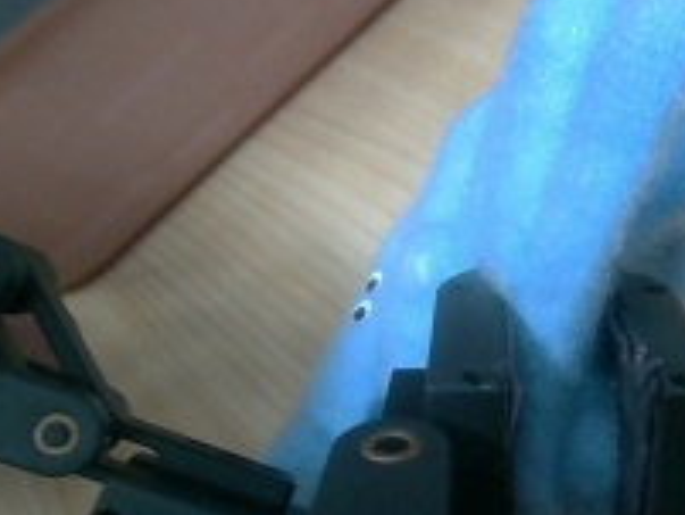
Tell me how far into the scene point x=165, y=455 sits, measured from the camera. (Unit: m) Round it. About 0.09 m from the camera.
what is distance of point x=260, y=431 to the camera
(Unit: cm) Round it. I'd say 19 cm.
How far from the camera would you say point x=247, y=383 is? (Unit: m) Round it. It's 0.20 m away.
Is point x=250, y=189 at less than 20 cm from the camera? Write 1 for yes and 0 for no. 0
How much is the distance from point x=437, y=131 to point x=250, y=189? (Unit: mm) Looks like 65 mm.
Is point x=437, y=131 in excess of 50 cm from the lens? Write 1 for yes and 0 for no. 0
